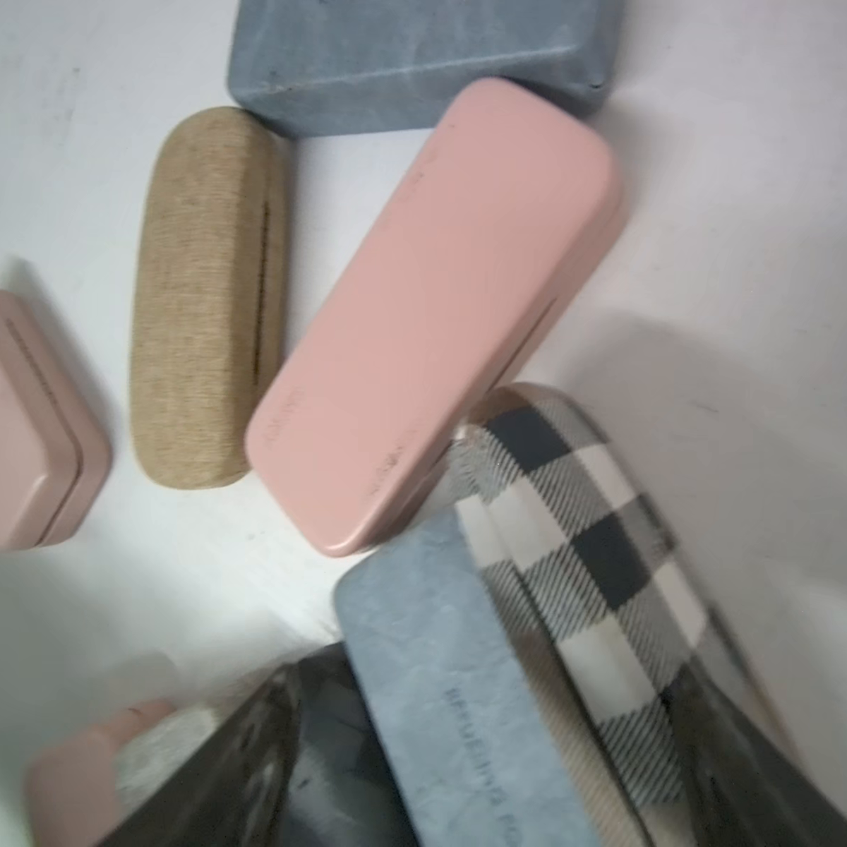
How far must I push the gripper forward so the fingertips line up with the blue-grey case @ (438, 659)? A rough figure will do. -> 1 in more.
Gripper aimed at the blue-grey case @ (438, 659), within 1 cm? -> Nope.
